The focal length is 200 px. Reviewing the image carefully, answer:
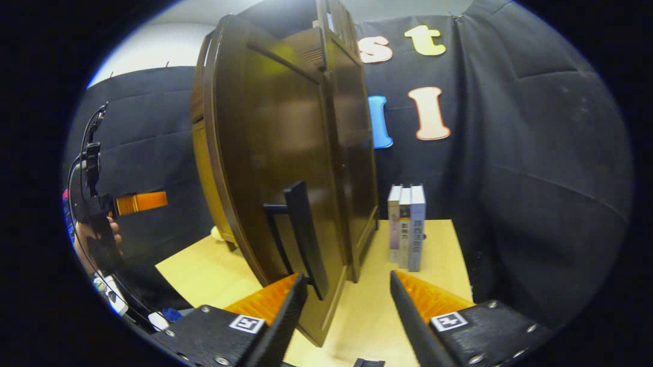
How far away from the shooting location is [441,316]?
0.192ft

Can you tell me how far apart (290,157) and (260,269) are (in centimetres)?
13.5

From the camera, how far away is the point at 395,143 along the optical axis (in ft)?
2.798

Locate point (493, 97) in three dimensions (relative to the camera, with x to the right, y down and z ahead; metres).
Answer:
(0.667, -0.415, 0.481)

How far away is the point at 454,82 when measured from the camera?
669 millimetres

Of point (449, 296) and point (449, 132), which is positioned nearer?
point (449, 296)

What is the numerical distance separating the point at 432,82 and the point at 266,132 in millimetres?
947

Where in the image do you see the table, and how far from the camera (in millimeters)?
(435, 249), 537 millimeters

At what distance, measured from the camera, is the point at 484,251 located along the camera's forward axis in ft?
1.899

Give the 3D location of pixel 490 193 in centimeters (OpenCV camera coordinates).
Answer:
(67.4, 4.0, 58.0)

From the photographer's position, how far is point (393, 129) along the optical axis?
2.758 feet

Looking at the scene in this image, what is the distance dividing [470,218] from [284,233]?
91.2 centimetres

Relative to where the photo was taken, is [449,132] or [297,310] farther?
[449,132]

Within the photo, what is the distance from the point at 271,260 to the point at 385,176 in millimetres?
820

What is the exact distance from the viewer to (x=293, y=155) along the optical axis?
219 millimetres

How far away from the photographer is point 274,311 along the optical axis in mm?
81

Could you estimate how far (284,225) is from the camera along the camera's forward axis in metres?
0.177

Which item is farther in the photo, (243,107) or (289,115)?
(289,115)
